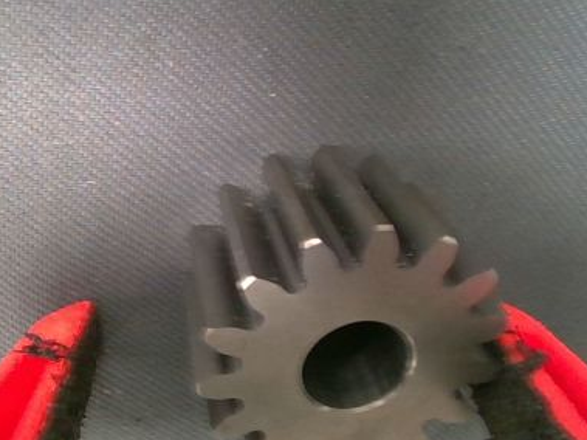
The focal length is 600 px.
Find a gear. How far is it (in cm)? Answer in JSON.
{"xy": [346, 374], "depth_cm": 8.3}
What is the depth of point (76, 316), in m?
0.086
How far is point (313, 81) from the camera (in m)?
0.092
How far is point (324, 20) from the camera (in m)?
0.088
